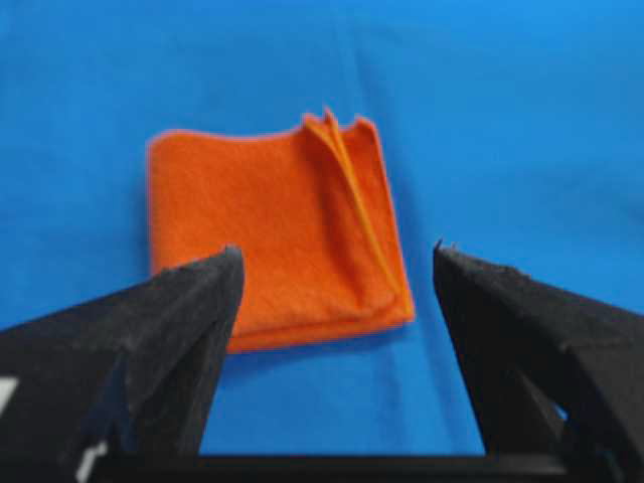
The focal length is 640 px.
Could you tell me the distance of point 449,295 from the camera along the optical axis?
141 millimetres

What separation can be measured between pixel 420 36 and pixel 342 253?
20.3 cm

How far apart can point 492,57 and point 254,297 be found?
0.25m

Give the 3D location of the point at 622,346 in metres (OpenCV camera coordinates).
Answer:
(0.041, 0.014, 0.084)

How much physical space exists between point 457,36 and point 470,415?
0.28 m

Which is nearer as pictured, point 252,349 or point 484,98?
point 252,349

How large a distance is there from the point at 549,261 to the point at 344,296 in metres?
0.13

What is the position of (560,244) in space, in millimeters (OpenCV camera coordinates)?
(150, 4, 383)

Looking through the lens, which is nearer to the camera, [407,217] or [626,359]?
[626,359]

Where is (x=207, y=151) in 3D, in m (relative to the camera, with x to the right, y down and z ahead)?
(-0.065, -0.055, 0.406)

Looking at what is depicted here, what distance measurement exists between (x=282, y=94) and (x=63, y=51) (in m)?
0.17

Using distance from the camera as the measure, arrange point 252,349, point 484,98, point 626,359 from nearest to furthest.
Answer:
point 626,359
point 252,349
point 484,98

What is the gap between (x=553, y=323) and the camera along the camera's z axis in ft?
0.30

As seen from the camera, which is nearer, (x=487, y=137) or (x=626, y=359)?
(x=626, y=359)

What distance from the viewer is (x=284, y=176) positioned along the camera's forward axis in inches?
15.79

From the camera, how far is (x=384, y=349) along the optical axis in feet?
1.16

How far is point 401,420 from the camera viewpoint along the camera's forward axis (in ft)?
1.09

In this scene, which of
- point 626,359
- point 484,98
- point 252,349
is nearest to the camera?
point 626,359

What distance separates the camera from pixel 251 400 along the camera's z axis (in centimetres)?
34.1

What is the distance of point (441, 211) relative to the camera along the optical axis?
397 mm

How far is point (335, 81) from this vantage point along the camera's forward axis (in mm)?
456

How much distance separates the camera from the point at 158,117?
1.461 ft

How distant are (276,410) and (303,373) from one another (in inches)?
0.95
